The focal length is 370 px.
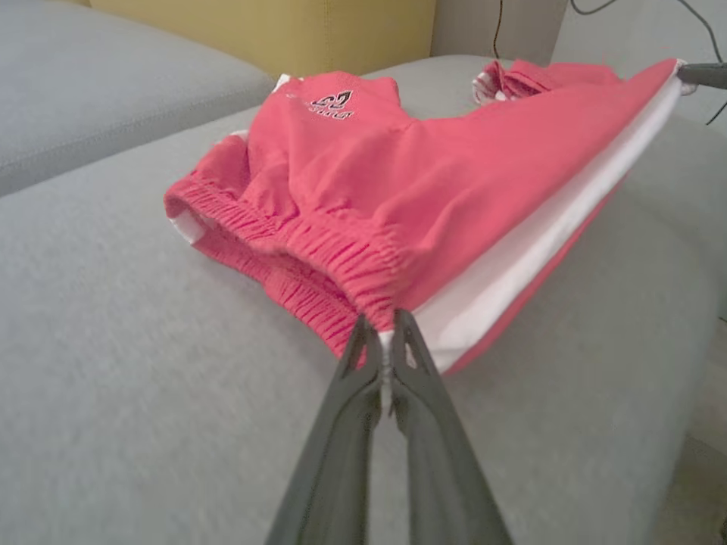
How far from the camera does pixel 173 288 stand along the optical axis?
8.43 inches

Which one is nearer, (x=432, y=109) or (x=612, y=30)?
(x=432, y=109)

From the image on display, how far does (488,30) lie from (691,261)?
0.625 meters

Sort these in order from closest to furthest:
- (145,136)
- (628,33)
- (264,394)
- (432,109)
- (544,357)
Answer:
(264,394)
(544,357)
(432,109)
(145,136)
(628,33)

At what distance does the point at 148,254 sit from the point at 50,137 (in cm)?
36.8

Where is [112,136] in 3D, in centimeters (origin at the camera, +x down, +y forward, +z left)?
(-17.5, 49.2, 32.3)

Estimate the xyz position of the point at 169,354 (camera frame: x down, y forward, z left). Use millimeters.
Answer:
(41, 185, 96)

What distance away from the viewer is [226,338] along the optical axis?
0.630ft

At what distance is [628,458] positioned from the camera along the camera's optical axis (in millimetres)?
177

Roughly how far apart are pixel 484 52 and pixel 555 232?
2.392 feet

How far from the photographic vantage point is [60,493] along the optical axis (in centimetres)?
14.1

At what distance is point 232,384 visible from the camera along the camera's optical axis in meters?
0.175

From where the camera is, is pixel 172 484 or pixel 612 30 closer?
pixel 172 484

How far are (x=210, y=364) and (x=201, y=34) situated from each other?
88.3 cm

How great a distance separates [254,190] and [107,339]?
0.106m

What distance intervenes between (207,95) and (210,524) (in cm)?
59.3

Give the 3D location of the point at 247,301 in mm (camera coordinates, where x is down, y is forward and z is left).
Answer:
(16, 209, 64)

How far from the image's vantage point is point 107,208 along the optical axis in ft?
0.901

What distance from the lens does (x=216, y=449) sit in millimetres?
155

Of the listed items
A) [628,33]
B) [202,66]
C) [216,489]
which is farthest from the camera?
[628,33]

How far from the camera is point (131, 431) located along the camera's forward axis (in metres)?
0.159

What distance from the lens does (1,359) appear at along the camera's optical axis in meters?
0.182

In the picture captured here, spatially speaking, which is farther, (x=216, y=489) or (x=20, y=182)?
(x=20, y=182)
